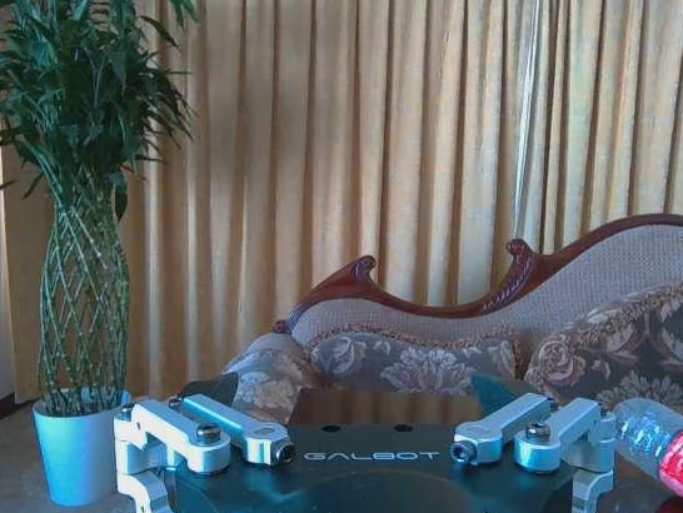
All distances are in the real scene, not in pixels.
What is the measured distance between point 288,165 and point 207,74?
572 millimetres

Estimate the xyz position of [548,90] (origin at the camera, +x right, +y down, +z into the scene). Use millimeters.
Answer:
(946, -758, 2280)

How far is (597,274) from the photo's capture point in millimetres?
1762

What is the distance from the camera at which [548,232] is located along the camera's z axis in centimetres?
234.5

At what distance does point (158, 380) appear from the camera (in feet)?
7.958

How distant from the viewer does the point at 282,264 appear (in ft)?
7.890

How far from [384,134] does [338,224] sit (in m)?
0.472

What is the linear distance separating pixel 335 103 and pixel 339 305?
1.037 m

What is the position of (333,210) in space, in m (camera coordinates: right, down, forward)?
(-0.040, -0.216, 2.353)

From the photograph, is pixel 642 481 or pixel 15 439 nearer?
pixel 642 481

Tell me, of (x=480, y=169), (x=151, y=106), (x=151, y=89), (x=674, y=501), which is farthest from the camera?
(x=480, y=169)

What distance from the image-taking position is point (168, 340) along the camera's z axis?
2416 mm

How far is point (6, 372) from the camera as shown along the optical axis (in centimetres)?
243.0

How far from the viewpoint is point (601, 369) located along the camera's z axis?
1517 millimetres

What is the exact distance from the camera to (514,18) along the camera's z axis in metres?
2.244

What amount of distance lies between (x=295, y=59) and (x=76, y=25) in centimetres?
100.9

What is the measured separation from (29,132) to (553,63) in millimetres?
2153

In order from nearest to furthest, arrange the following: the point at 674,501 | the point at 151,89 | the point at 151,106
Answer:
1. the point at 674,501
2. the point at 151,89
3. the point at 151,106

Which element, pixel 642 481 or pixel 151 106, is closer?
pixel 642 481

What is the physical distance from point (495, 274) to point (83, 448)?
1851mm

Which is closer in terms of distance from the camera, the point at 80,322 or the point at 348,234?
the point at 80,322

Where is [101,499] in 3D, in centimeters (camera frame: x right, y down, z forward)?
(-85.7, 87.1, 171.1)

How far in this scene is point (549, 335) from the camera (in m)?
1.638
